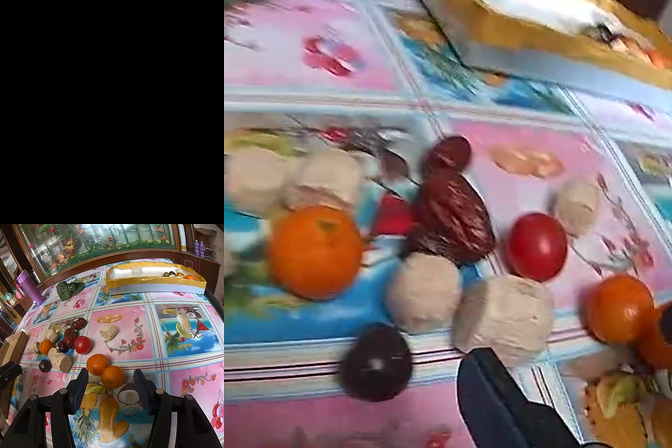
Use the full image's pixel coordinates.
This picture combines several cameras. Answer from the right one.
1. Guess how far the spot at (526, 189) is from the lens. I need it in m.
Around 0.279 m.
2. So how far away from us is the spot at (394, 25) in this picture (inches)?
Depth: 14.0 in.
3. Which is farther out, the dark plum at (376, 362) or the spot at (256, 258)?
The spot at (256, 258), it's more distant.
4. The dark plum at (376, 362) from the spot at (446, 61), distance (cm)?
They're about 24.7 cm apart.
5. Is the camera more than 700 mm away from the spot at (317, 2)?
no
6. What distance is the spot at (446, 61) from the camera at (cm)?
The spot at (446, 61) sits about 34.4 cm away.
